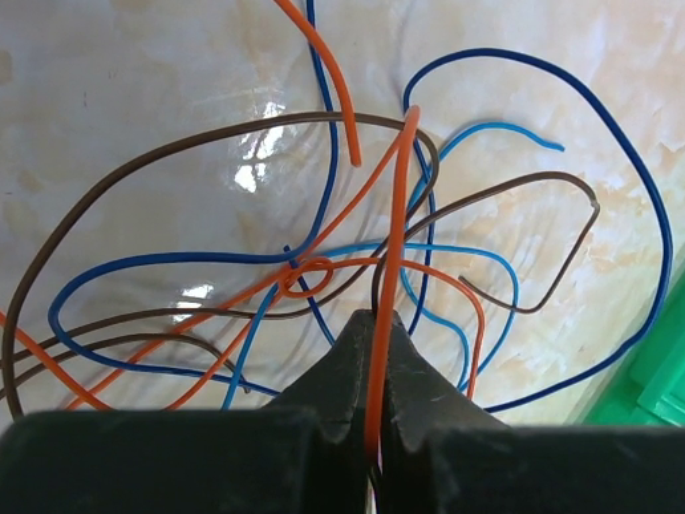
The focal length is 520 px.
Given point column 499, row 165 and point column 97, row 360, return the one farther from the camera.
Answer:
point column 499, row 165
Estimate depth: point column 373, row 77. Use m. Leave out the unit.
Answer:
0.144
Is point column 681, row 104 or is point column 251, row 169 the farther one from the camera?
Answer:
point column 681, row 104
